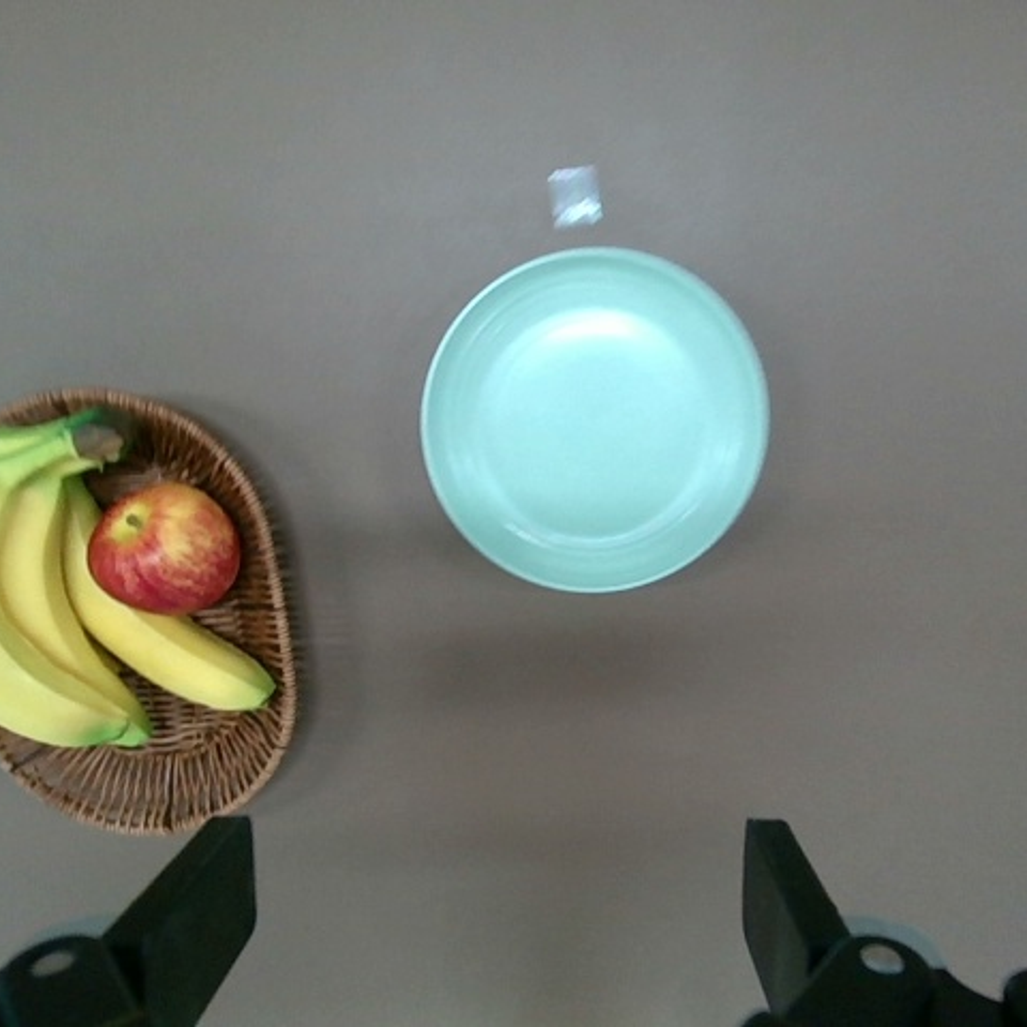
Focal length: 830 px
Prompt: Is it false that the pale mint-green plate near (x=593, y=426) is smaller than the red-yellow apple in real life?
Response: yes

Prompt: Someone mistakenly called the bigger of these two the smaller one. Which did they call smaller, the pale mint-green plate near (x=593, y=426) or the red-yellow apple?
Response: the pale mint-green plate

Prompt: Swinging the camera to the right, is the brown wicker basket near (x=208, y=760) lost from view earlier or later than the middle of the current shot?
Response: earlier

